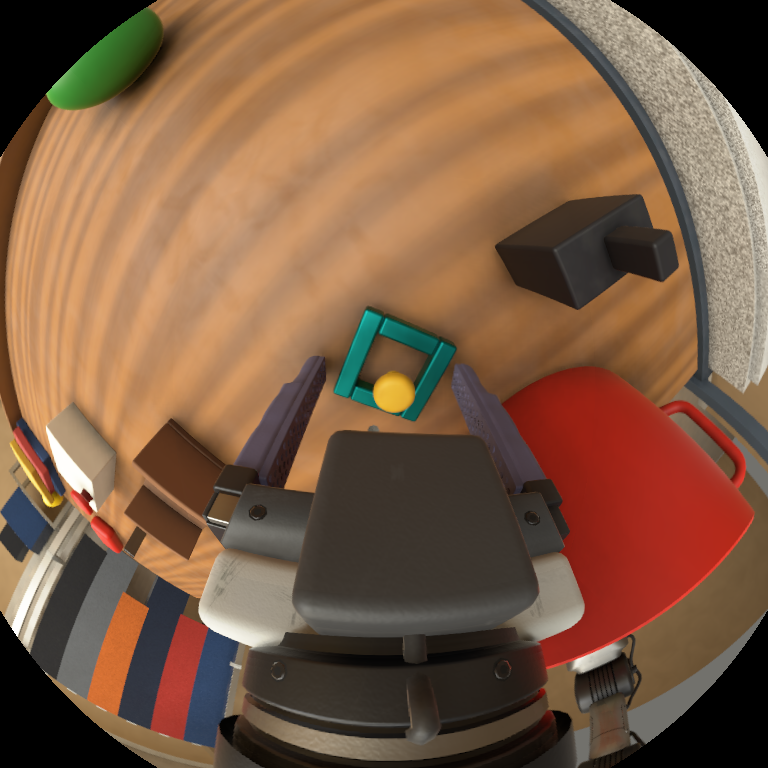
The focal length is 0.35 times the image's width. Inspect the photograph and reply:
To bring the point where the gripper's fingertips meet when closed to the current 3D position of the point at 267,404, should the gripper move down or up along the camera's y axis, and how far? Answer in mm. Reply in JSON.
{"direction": "down", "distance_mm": 23}

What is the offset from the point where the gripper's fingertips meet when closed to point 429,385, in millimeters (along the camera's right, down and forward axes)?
(25, 9, -1)

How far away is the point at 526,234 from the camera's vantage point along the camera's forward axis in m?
0.112

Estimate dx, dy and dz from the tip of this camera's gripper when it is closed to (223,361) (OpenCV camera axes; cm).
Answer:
(-12.2, -0.9, 0.5)

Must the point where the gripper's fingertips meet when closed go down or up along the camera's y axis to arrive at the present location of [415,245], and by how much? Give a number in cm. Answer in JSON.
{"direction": "up", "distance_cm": 7.1}

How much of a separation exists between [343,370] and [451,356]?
66mm

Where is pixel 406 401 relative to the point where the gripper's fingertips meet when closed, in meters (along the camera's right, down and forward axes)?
(0.008, 0.017, -0.030)

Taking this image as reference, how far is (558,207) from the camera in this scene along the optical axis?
0.381 feet

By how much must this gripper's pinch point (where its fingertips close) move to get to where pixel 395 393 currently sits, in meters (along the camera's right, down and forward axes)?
(0.002, 0.013, -0.033)

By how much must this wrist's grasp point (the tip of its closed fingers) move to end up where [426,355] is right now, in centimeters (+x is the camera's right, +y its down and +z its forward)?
(2.4, -1.0, 0.2)

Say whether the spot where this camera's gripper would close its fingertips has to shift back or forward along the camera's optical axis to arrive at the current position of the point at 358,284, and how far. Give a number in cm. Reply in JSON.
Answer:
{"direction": "back", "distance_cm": 1.9}

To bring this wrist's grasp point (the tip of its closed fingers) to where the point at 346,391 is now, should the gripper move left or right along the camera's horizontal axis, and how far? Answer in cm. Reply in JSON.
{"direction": "left", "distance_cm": 2.8}

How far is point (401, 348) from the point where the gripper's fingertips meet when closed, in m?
0.016

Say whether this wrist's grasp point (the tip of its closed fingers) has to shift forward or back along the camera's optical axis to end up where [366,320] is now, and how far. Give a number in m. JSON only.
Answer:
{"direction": "back", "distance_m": 0.020}

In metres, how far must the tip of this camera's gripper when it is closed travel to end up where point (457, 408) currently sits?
0.060

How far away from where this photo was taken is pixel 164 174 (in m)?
0.102

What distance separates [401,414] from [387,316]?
67mm

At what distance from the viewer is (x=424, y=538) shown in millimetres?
31

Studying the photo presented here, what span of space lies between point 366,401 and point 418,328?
5.7 cm

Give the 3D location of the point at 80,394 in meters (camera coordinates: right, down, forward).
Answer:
(-0.407, 0.014, 0.192)
